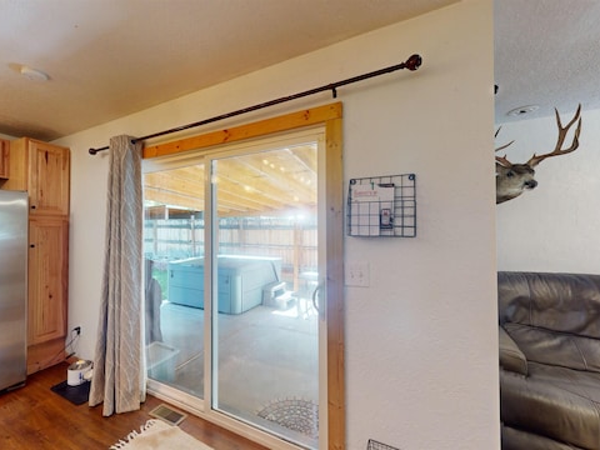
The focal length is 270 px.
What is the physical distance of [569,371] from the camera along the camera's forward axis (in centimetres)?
197

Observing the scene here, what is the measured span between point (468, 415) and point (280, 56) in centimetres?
210

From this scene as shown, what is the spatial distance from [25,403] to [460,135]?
11.6 ft

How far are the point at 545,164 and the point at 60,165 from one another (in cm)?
467

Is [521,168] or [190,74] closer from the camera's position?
[190,74]

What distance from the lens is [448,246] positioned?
1.37m

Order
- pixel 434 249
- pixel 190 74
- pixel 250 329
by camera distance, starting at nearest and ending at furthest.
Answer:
pixel 434 249, pixel 190 74, pixel 250 329

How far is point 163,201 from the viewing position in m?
2.27

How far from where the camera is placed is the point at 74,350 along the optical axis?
253 cm

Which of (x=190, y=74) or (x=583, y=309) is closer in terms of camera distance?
(x=190, y=74)

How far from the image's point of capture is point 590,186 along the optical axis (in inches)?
103

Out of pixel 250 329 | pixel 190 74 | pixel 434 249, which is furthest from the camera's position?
pixel 250 329

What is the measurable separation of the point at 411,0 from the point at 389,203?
36.6 inches

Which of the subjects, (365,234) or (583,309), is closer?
(365,234)

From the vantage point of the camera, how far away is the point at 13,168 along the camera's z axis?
2288 millimetres

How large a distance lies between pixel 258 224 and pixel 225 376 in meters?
1.22

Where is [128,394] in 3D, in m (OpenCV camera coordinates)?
(-1.34, 1.31, 1.90)

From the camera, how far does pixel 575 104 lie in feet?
8.07

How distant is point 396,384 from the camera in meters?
1.43

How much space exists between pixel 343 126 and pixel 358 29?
0.49 meters

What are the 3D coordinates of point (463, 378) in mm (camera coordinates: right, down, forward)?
(730, 706, 1333)

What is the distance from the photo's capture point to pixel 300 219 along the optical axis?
177cm

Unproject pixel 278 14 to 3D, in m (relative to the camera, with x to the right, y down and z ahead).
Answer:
(-0.12, -1.02, 1.29)
